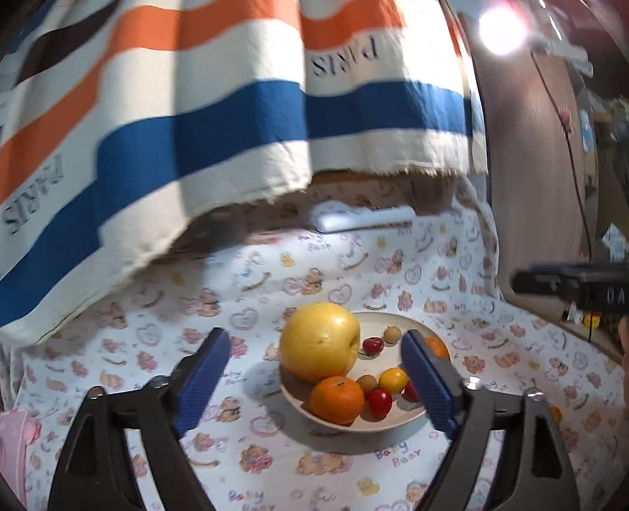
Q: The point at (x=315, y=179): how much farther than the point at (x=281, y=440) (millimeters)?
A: 244 millimetres
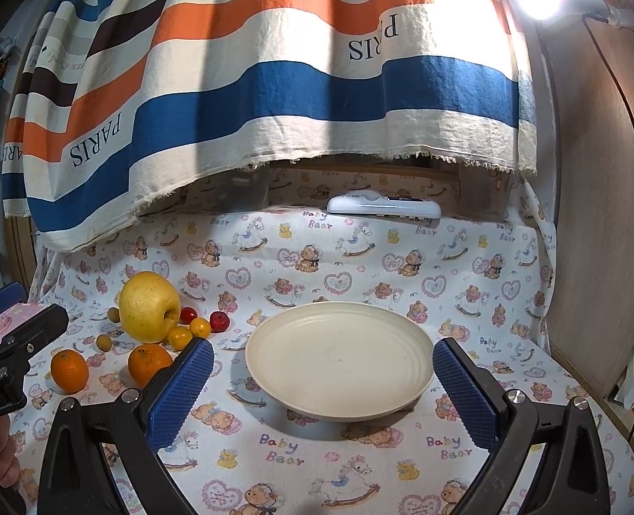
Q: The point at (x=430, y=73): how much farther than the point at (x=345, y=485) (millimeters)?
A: 76 millimetres
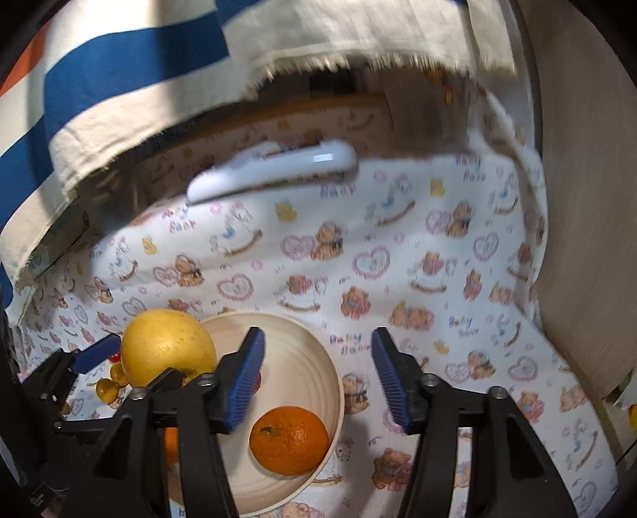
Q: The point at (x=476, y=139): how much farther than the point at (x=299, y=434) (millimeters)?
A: 94 millimetres
